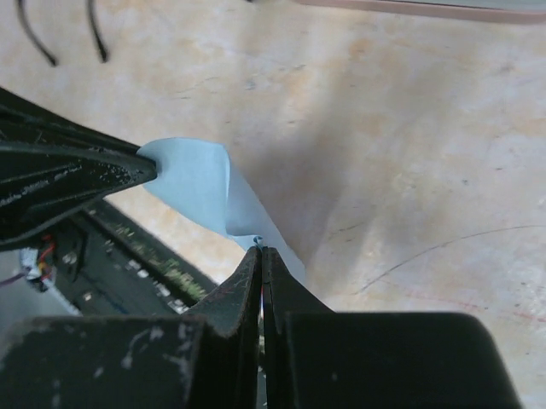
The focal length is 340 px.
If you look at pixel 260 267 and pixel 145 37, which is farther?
pixel 145 37

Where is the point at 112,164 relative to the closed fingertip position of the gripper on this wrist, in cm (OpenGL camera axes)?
(-7.4, 4.1, -1.2)

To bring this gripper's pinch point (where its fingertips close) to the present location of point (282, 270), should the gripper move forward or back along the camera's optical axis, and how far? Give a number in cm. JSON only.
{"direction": "back", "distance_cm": 3.8}

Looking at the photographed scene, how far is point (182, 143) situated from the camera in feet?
0.559

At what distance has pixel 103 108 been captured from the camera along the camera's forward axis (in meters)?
0.353

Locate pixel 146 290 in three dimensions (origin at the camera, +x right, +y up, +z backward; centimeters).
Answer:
(-12.9, -8.6, -34.0)

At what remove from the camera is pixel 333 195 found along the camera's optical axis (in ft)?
0.750

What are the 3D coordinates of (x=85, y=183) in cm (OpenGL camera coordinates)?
(-9.3, 1.2, -16.5)

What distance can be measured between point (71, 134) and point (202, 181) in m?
0.063

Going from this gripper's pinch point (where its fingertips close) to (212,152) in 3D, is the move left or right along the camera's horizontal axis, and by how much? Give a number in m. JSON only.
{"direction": "left", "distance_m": 0.027}

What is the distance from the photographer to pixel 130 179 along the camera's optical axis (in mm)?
174

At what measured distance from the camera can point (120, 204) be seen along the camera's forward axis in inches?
13.88

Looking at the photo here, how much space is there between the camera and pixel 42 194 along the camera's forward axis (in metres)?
0.160

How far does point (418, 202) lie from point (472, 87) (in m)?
0.069

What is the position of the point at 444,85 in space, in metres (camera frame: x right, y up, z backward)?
(0.097, 0.069, -0.187)

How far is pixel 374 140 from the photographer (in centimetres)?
21.0

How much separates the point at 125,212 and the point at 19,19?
31.2 cm

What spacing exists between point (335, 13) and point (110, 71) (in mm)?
243

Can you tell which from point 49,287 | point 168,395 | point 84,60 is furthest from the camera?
point 49,287

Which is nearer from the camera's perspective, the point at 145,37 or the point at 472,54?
the point at 472,54

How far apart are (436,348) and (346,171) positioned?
196 millimetres

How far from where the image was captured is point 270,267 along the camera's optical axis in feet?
0.377

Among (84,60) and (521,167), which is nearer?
(521,167)

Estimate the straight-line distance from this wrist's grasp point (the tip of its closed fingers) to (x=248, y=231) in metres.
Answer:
0.015

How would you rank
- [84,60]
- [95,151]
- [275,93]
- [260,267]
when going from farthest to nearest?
[84,60] → [275,93] → [95,151] → [260,267]

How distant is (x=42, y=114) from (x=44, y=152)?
0.019 meters

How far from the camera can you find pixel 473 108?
7.13 inches
